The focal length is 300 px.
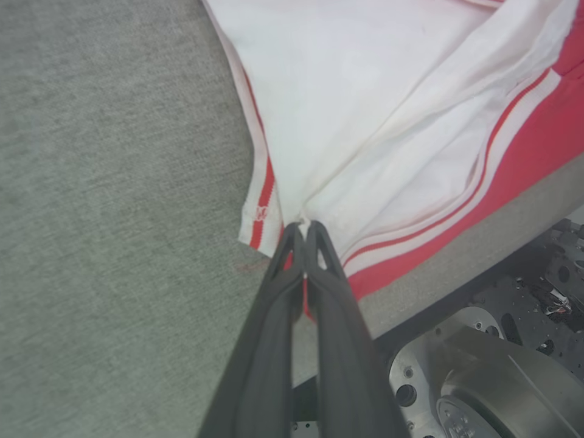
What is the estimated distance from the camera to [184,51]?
0.11 m

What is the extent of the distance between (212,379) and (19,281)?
79mm

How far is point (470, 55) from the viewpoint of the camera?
0.395 ft

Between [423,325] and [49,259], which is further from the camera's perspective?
[423,325]

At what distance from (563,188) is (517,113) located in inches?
3.16

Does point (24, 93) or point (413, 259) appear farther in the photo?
point (413, 259)

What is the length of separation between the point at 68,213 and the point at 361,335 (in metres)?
0.11

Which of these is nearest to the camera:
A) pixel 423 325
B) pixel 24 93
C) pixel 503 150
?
pixel 24 93

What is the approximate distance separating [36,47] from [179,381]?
5.27 inches

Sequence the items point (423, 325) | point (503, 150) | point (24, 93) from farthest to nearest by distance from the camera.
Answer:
1. point (423, 325)
2. point (503, 150)
3. point (24, 93)

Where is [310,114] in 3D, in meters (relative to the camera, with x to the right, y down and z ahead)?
(0.008, -0.042, 0.118)

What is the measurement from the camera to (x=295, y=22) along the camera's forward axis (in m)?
0.11

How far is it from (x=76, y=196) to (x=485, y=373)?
40.2 centimetres

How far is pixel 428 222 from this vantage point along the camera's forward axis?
13.4 centimetres

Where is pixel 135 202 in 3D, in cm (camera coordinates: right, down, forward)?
(-5.7, -0.6, 11.4)

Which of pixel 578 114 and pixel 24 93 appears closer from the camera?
pixel 24 93

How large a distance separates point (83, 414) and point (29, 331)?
0.123 feet

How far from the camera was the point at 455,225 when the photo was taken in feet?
0.47

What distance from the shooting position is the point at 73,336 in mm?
114

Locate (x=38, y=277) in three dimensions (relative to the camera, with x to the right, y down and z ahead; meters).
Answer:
(-0.088, 0.020, 0.109)

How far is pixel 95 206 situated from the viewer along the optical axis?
0.364 feet

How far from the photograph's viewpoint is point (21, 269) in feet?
0.35

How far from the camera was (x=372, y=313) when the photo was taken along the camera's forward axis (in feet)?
0.49
